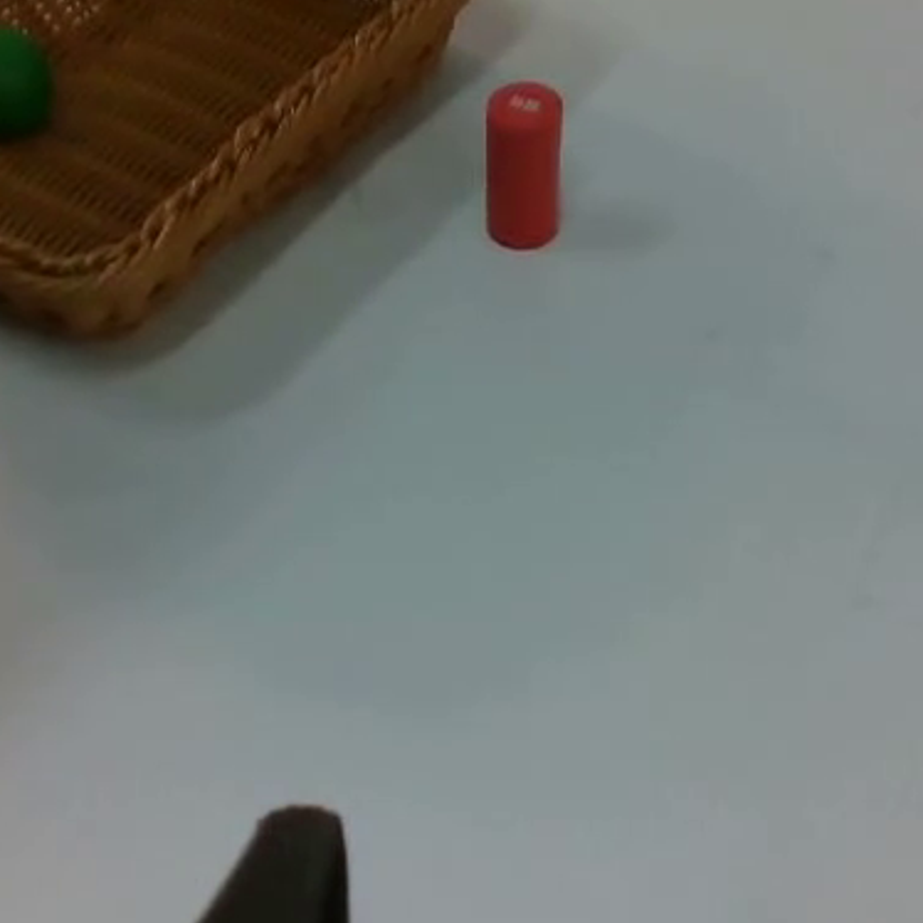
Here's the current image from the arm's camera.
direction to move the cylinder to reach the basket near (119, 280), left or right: left
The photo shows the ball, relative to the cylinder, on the left.
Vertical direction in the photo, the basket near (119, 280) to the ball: up.
